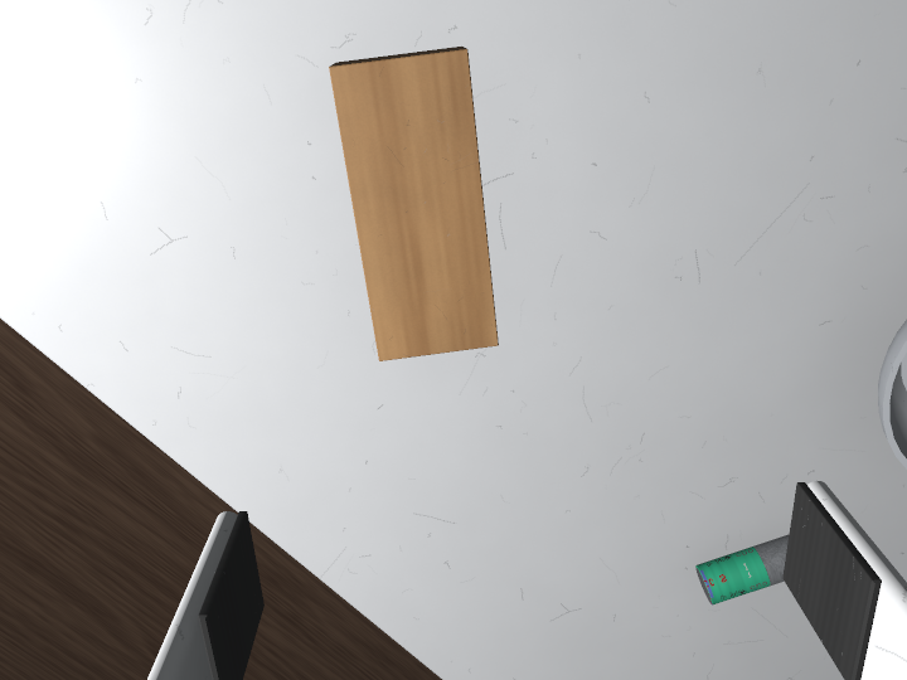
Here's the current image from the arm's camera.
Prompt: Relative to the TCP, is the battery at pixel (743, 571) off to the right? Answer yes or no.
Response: yes

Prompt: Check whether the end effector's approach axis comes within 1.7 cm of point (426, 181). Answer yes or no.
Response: no

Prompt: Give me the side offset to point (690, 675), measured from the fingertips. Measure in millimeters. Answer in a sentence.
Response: The off-center distance of point (690, 675) from the gripper centerline is 129 mm to the right.

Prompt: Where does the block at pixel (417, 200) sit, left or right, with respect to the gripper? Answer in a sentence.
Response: The block at pixel (417, 200) lies to the gripper's left.

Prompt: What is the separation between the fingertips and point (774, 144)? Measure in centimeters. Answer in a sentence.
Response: Measured at the fingertips, my distance to point (774, 144) is 26.4 cm.

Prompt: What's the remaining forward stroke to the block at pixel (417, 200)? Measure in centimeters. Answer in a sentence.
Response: To be level with the block at pixel (417, 200), the gripper must still advance 18.8 cm.

